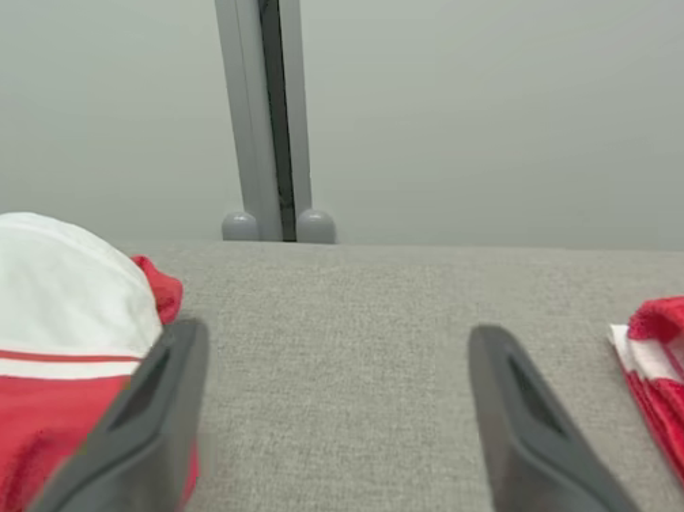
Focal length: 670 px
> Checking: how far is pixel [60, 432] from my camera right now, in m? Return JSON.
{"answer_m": 0.165}
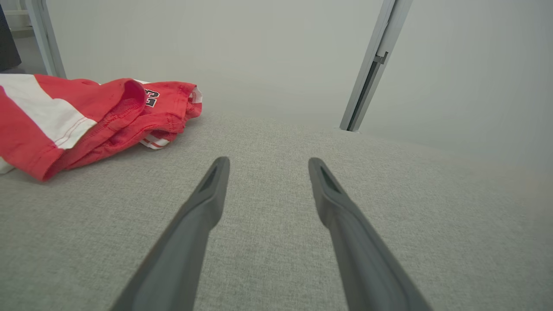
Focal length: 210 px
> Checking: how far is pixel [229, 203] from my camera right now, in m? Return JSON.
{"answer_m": 0.217}
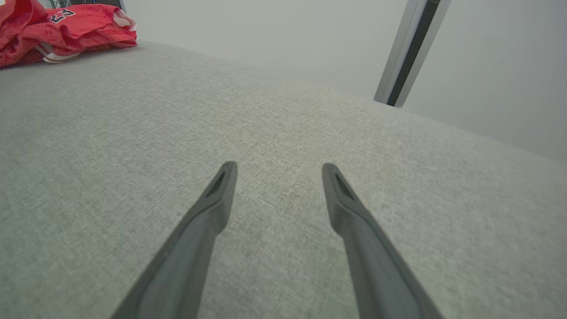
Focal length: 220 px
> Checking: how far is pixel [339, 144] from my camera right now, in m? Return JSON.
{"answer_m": 0.172}
